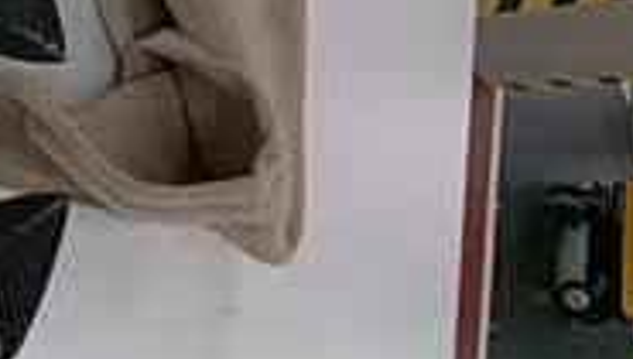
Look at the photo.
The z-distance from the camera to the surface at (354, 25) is 20.4 in.
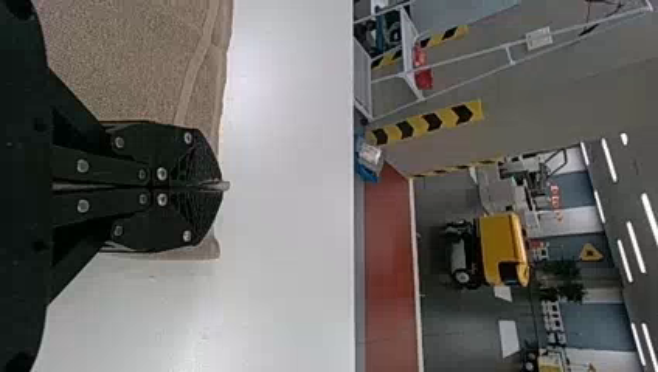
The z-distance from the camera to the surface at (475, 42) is 85.6 in.
